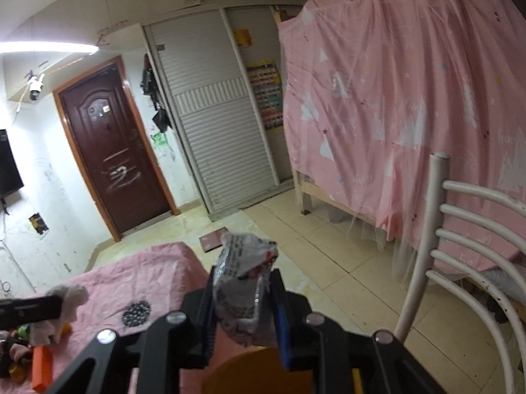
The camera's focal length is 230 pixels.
Q1. I'm curious how wide the printed white wrapper seen at (241,276) is. Answer in mm. Digits only.
A1. 24

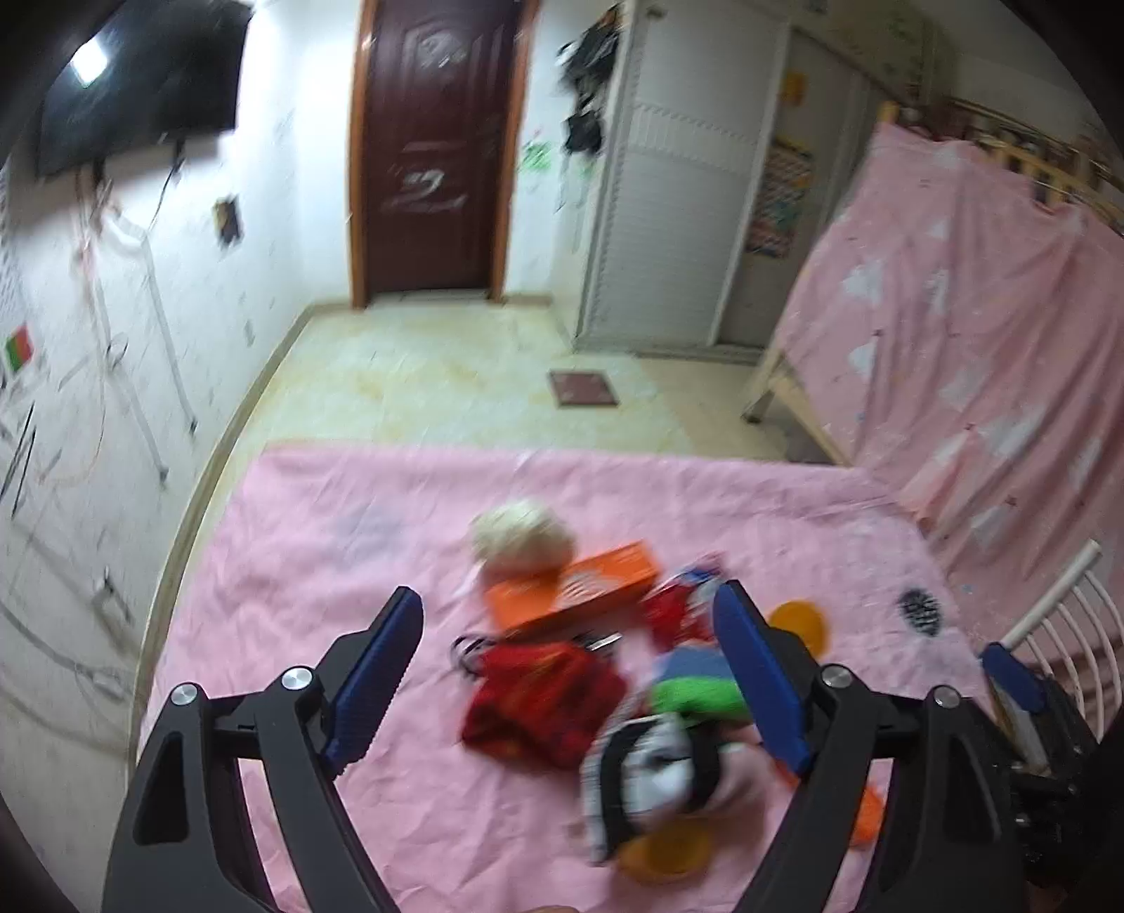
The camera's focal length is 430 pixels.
Q2. I'm curious how wide the orange box seen at (528,607) is. Answer in mm. Digits only.
A2. 30

